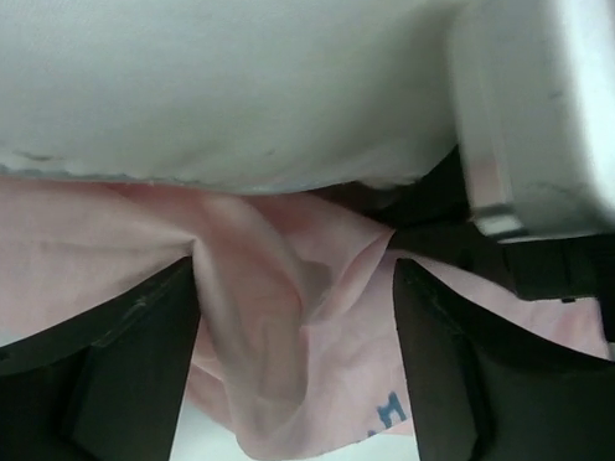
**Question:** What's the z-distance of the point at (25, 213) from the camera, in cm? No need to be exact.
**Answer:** It's roughly 14 centimetres from the lens.

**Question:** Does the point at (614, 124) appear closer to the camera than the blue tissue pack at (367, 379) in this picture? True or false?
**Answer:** I don't see any blue tissue pack in this image.

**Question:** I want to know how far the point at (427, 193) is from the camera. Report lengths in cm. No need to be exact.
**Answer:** The point at (427, 193) sits about 17 centimetres away.

